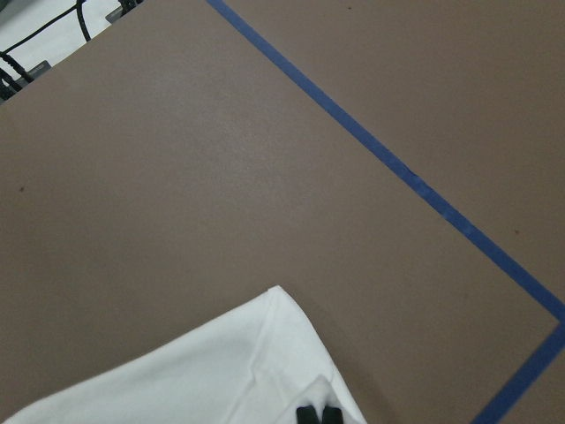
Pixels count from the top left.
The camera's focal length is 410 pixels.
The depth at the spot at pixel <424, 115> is 30 cm.
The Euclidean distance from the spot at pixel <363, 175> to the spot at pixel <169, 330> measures 17 cm.
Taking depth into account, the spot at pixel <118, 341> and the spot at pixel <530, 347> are 25 cm apart.
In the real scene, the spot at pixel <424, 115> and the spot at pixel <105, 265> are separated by 25 cm, point to point.
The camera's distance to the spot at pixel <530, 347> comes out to 24 cm.
